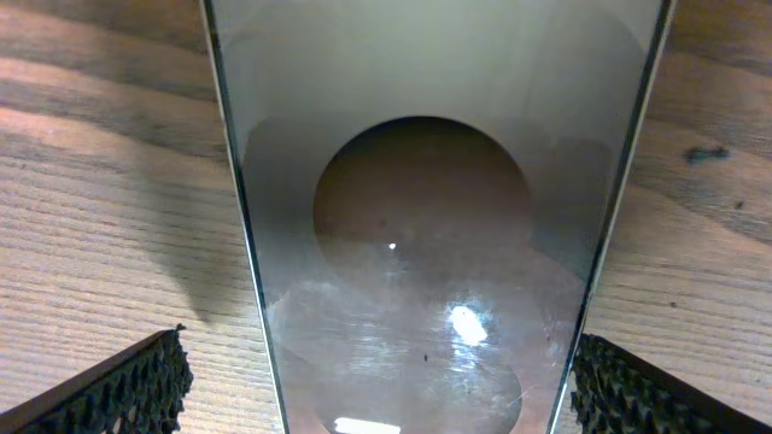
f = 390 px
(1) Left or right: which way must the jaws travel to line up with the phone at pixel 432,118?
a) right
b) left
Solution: a)
